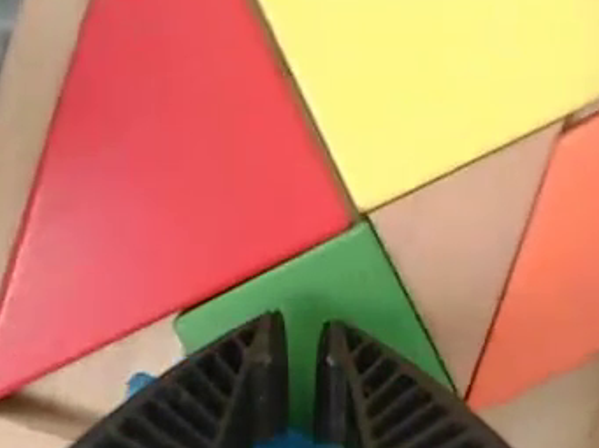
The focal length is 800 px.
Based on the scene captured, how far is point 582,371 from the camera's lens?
0.137 meters

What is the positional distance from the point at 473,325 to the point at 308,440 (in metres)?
0.033

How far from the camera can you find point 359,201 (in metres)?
0.130

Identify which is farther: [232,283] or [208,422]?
[232,283]

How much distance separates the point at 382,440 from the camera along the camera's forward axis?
0.327 feet

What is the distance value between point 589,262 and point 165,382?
7.0 cm

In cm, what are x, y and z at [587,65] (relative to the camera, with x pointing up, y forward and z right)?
(2.5, 12.5, 4.6)

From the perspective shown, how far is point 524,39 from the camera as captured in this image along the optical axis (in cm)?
12.5

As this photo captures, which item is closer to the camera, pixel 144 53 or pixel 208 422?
pixel 208 422

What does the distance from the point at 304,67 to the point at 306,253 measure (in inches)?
1.18

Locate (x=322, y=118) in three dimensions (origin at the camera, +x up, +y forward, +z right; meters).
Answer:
(0.017, 0.128, 0.004)

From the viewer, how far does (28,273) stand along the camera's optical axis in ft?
0.433

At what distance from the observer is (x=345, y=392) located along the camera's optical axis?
0.374 feet

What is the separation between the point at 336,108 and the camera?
12.8 centimetres

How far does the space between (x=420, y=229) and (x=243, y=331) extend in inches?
1.38

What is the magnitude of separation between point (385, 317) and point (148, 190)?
44mm

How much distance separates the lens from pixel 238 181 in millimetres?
128

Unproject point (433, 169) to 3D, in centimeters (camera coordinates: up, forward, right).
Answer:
(0.9, 12.9, 2.2)

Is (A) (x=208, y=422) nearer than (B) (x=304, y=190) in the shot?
Yes

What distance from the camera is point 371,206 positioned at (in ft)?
0.427

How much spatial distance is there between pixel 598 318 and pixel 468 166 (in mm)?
33
